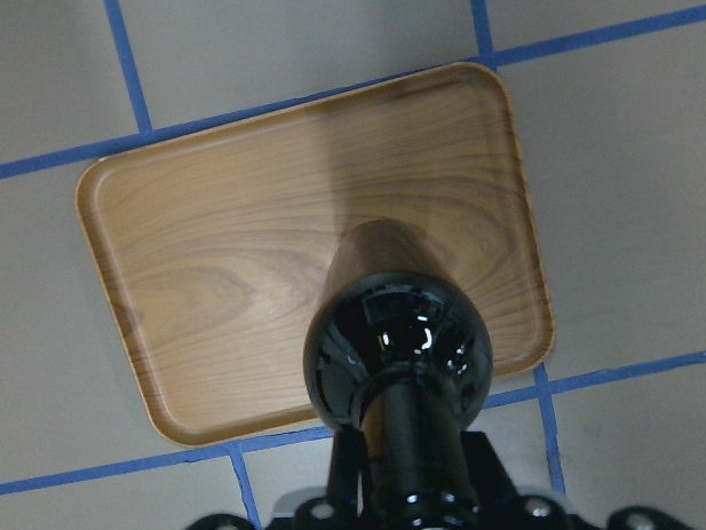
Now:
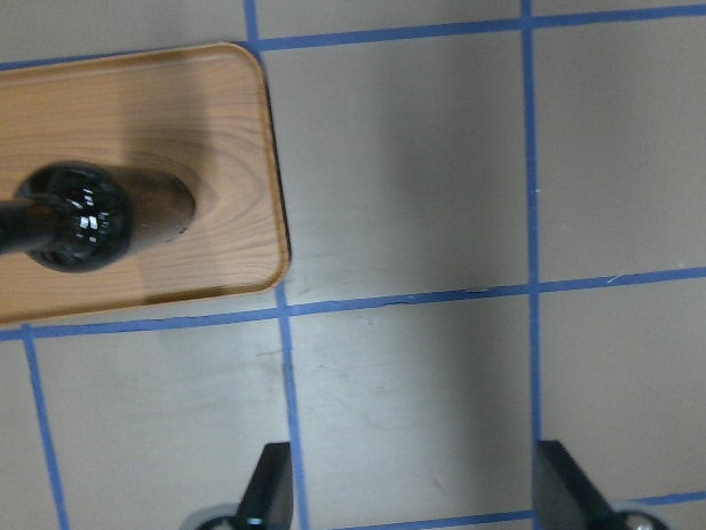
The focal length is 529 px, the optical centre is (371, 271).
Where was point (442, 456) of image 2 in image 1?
out of view
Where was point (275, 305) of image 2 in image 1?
[532, 382]
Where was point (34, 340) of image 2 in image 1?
[243, 454]
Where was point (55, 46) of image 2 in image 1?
[239, 97]
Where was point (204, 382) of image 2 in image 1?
hidden
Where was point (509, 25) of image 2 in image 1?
out of view
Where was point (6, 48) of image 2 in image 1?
[179, 108]
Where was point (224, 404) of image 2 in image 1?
hidden
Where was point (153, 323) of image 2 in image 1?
hidden
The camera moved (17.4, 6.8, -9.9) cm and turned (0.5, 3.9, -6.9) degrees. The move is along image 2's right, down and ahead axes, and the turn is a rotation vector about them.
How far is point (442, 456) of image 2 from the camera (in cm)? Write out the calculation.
In image 1: out of view, so can't triangulate
Depth by eye ≈ 53.5 cm
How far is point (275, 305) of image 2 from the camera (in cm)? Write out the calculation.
In image 1: (532, 382)
Lens distortion: small
Corrected for the turn = (532, 382) rotated by (-0.5, -3.9, 6.9) degrees = (479, 401)
Shift in x = 479 - 275 = 204 px
Pixels from centre = 479 - 371 = 108 px
Depth = (focal length × move right - pixels from centre × move ahead) / shift = (529 × 17.4 - 108 × (-9.9)) / 204 = (9204.6 - (-1069.2)) / 204 = 10273.8 / 204 = 50.4 cm
